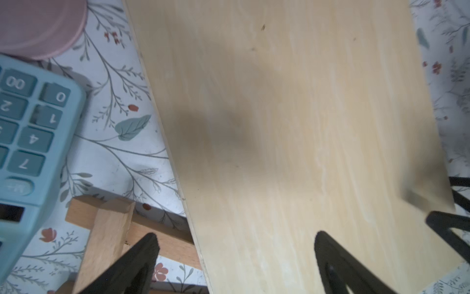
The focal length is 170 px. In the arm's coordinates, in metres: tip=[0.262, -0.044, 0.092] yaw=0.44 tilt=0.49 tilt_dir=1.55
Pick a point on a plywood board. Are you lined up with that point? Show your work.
Plywood board: pixel (292, 102)
Going straight down, the gripper lands at: (222, 208)
Offset right in the image ≈ 0.067 m
Offset up in the image ≈ 0.087 m
Image right, in the arm's axes = (cos(yaw), sin(yaw)) = (cos(0.44), sin(0.44)) = (0.905, 0.426)
Image up, in the arm's axes = (-sin(yaw), cos(yaw)) = (-0.426, 0.905)
Move = offset right × image right + offset up × image up = 0.067 × (0.905, 0.426) + 0.087 × (-0.426, 0.905) = (0.024, 0.107) m
Target = tip + move = (0.262, -0.044) + (0.024, 0.107) = (0.286, 0.063) m
Distance to move = √(0.024² + 0.107²) = 0.110 m
Lined up (within 0.02 m)? 0.110 ≥ 0.02, so no
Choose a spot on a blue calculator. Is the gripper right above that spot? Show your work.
Blue calculator: pixel (43, 99)
Going straight down, the gripper lands at: (222, 208)
Offset right in the image ≈ -0.133 m
Offset up in the image ≈ 0.083 m
Image right, in the arm's axes = (cos(yaw), sin(yaw)) = (cos(0.44), sin(0.44)) = (0.905, 0.426)
Image up, in the arm's axes = (-sin(yaw), cos(yaw)) = (-0.426, 0.905)
Move = offset right × image right + offset up × image up = -0.133 × (0.905, 0.426) + 0.083 × (-0.426, 0.905) = (-0.156, 0.018) m
Target = tip + move = (0.262, -0.044) + (-0.156, 0.018) = (0.106, -0.026) m
Distance to move = √((-0.156)² + 0.018²) = 0.157 m
Lined up (within 0.02 m)? 0.157 ≥ 0.02, so no
